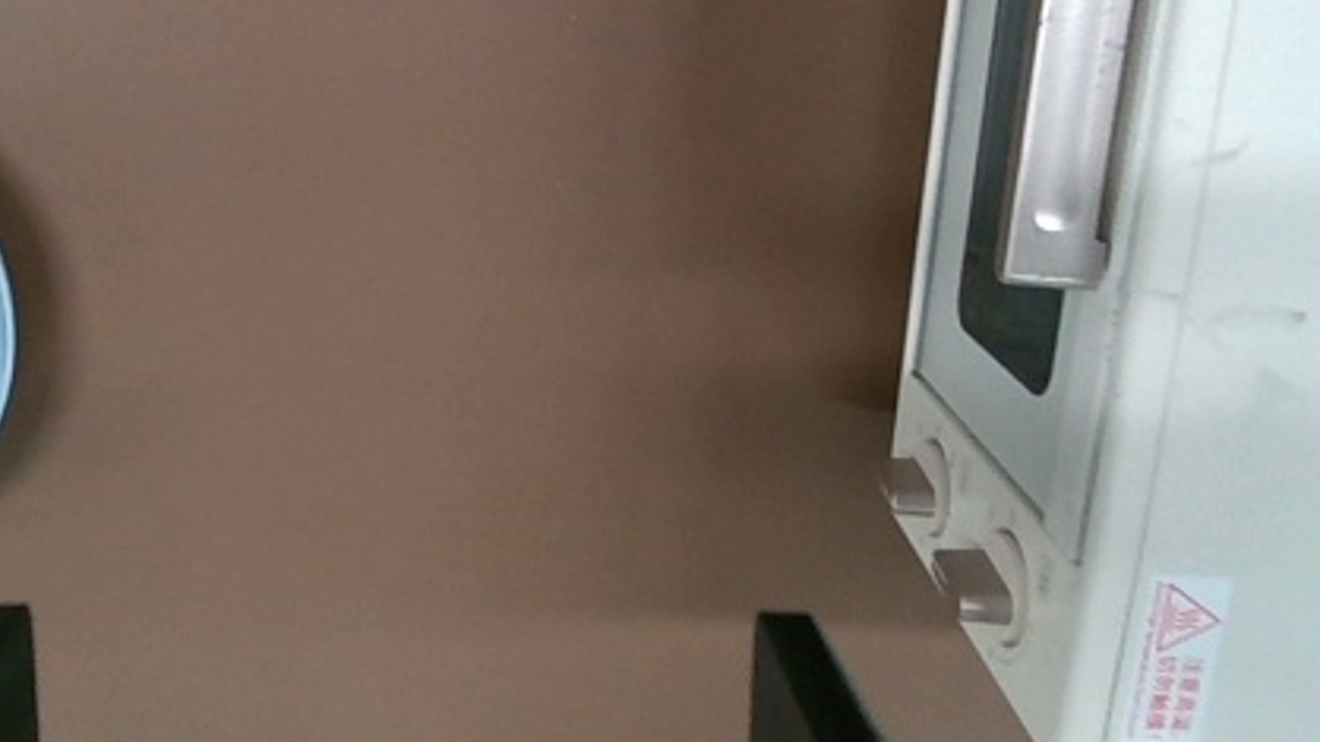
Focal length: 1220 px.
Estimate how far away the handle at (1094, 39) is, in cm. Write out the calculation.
Real size ≈ 2.4 cm
Opposite edges: (1036, 30), (1127, 44)
Size in the image = sqrt((1127 - 1036)^2 + (44 - 30)^2) = 92 px
Distance = focal length * real size / size in the image = 1220 * 2.4 / 92 = 31.8 cm
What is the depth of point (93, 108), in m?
0.517
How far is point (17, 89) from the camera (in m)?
0.516
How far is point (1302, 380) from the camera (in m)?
0.322
